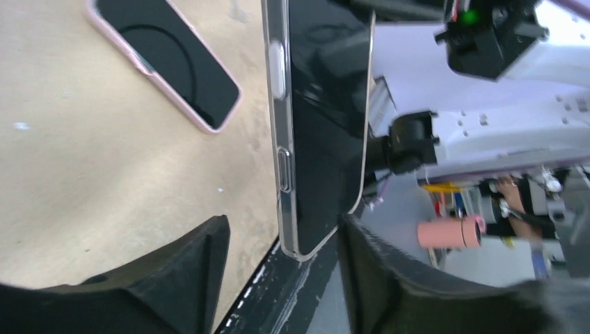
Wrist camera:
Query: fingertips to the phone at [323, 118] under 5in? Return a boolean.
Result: True
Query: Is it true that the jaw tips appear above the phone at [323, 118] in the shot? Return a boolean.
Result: False
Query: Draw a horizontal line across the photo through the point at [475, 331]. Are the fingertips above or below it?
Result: Above
